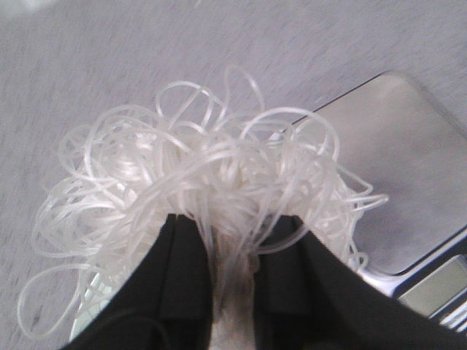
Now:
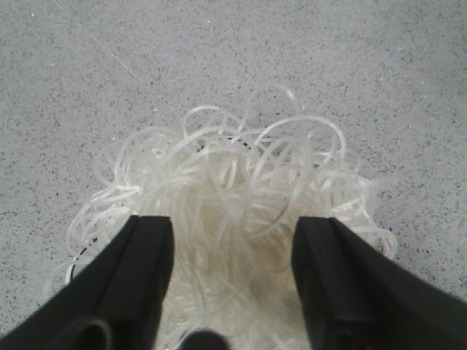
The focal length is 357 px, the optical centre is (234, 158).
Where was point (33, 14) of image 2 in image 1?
out of view
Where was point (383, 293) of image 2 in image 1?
on the gripper
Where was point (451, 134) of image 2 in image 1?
out of view
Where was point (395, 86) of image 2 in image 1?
out of view
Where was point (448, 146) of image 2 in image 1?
out of view
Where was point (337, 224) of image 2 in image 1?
on the gripper
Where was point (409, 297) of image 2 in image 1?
on the gripper
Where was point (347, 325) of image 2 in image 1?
on the gripper
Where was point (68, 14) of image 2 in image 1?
out of view
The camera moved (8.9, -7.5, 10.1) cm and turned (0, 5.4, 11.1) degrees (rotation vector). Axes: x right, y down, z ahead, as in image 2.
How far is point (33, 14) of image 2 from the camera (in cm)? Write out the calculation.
Match in image 1: out of view, so can't triangulate
Estimated depth ≈ 37.3 cm
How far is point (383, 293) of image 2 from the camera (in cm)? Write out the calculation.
Match in image 1: it moves with the camera, so can't triangulate
Estimated depth ≈ 7.5 cm
